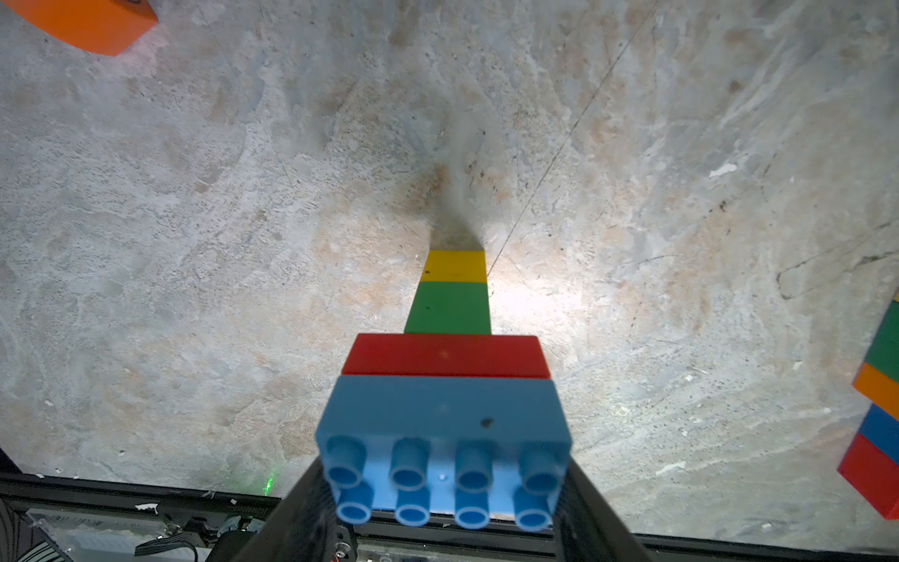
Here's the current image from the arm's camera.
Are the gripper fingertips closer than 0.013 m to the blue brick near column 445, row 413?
nope
